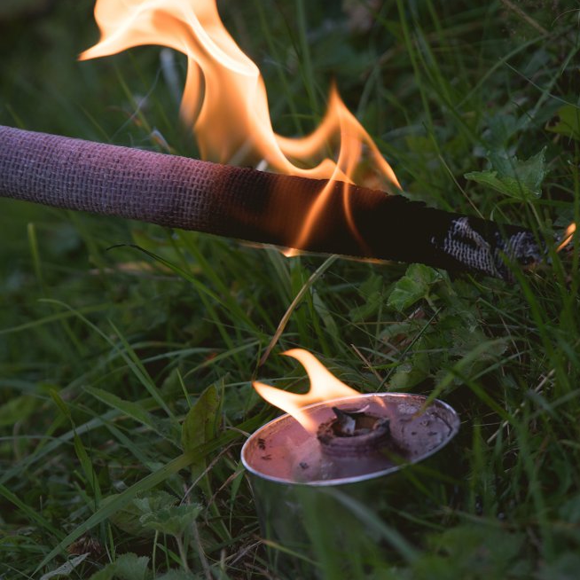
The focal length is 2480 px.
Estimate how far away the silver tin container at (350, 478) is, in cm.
104.0
